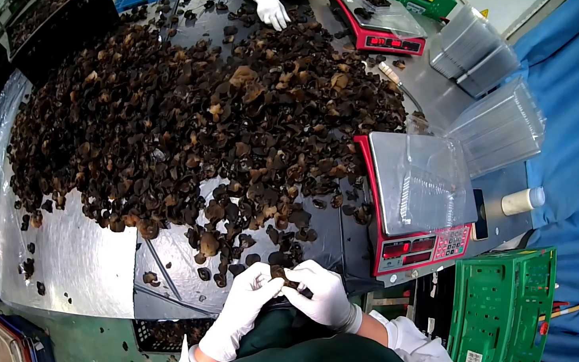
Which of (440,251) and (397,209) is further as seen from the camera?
(440,251)

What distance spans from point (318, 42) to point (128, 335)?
1741 millimetres

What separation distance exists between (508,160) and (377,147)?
1.421 ft

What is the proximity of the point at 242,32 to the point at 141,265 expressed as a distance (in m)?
0.72

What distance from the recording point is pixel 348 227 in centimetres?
53.9

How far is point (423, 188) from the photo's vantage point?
0.47 meters

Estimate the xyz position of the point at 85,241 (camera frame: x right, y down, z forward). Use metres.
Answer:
(-0.516, 0.136, 0.441)

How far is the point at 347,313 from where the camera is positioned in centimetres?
31.3

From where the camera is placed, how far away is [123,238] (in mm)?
460

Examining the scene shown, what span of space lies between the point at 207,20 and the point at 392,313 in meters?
1.86

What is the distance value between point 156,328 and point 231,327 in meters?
1.02

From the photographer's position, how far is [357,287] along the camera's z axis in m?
0.50

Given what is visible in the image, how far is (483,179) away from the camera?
0.68 m

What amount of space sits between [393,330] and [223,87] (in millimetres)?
563

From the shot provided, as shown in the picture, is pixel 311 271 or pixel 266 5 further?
pixel 266 5

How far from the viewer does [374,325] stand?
0.32 m

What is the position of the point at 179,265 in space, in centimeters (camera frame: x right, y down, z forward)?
(-23.6, 17.5, 46.0)

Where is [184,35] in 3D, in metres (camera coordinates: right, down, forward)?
(-0.336, -0.485, 0.643)

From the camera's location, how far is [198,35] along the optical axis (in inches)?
25.57

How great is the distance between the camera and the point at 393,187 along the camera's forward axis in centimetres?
46.5

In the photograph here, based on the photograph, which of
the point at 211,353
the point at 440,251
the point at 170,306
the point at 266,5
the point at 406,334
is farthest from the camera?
the point at 266,5

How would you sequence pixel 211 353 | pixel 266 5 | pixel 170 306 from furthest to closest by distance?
pixel 266 5 → pixel 170 306 → pixel 211 353

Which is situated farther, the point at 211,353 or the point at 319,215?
the point at 319,215
